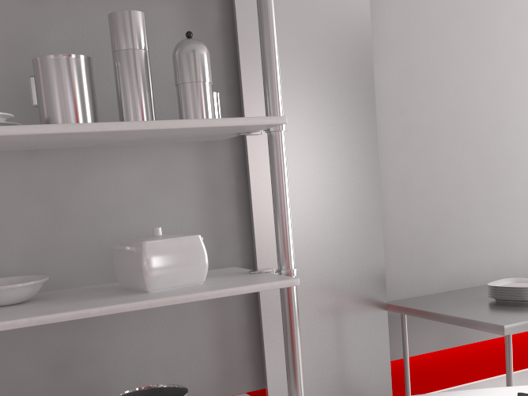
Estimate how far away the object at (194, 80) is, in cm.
215.5
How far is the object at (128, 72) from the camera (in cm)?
212.1
